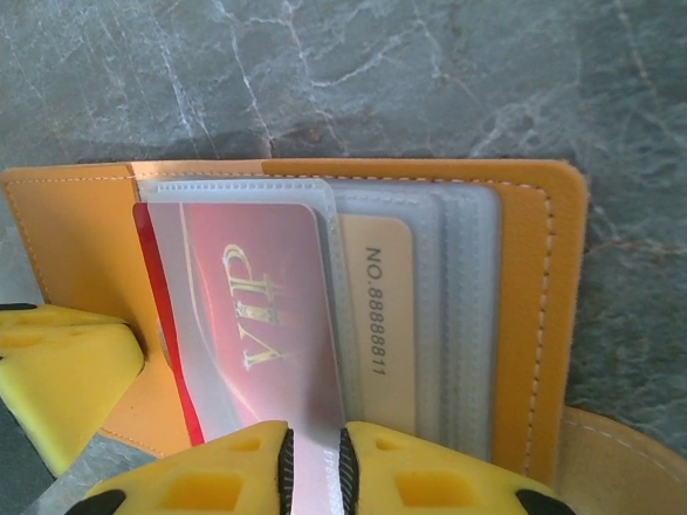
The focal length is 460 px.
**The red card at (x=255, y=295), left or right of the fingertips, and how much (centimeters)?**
1.2 centimeters left

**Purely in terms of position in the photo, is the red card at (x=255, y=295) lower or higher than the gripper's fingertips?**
Higher

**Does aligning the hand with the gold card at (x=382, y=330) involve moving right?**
Yes

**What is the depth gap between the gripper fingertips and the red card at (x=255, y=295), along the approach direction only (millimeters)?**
Approx. 10 millimeters

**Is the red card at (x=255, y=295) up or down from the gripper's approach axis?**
Up

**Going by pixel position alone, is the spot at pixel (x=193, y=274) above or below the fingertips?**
Above

